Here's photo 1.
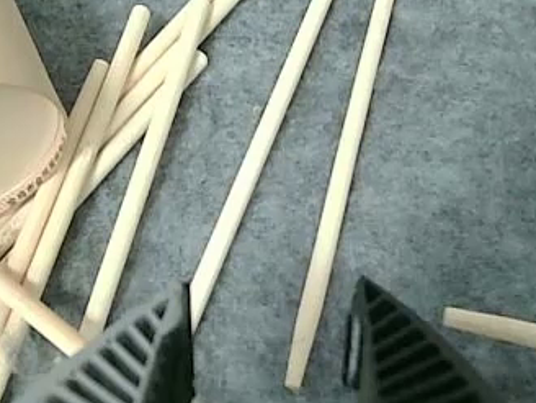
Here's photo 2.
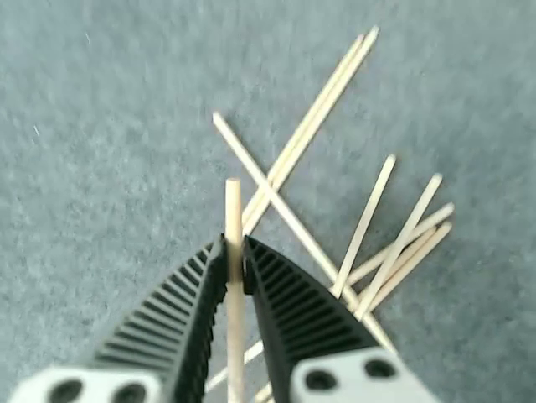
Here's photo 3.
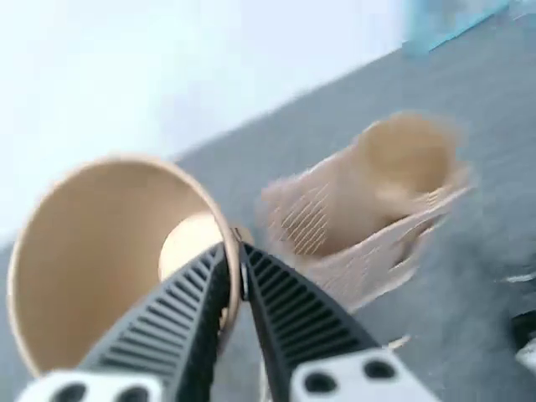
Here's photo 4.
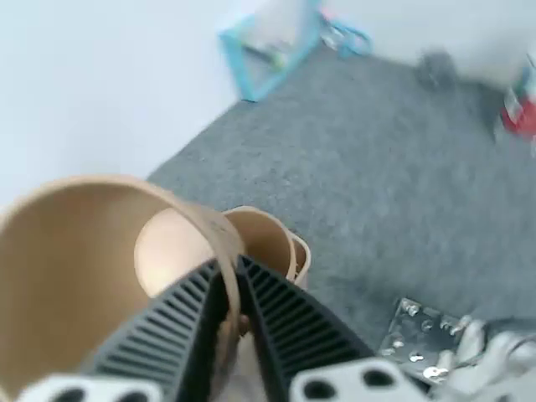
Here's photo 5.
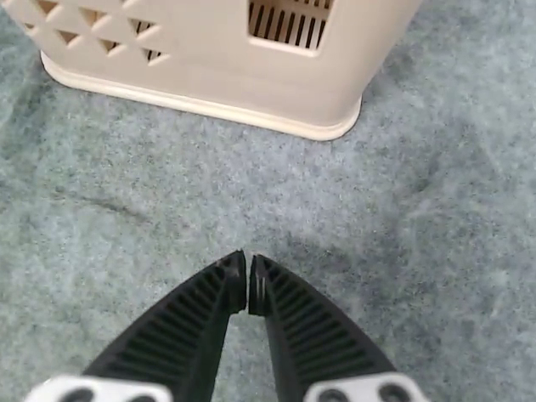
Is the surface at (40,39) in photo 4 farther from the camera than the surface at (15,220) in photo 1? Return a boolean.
true
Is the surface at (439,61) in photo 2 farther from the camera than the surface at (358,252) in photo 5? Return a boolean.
true
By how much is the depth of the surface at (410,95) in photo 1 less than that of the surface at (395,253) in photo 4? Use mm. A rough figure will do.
189
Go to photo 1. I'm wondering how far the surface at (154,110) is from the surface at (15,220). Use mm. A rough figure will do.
48
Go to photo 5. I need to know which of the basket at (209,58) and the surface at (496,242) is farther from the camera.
surface at (496,242)
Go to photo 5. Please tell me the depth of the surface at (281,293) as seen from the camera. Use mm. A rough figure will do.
110
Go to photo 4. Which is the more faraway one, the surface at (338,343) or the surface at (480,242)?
surface at (480,242)
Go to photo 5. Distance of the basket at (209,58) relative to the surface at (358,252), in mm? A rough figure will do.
95
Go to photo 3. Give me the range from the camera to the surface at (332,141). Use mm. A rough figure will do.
531
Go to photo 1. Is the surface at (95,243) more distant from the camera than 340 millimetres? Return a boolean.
false
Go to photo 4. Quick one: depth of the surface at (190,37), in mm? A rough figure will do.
537
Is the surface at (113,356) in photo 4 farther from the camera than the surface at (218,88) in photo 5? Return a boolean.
false
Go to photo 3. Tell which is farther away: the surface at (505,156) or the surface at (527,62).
surface at (527,62)
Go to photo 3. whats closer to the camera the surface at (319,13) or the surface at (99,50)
surface at (99,50)
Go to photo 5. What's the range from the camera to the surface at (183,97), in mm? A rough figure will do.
166
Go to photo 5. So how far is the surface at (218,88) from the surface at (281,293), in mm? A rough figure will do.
87
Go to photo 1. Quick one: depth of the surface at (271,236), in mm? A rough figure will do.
194
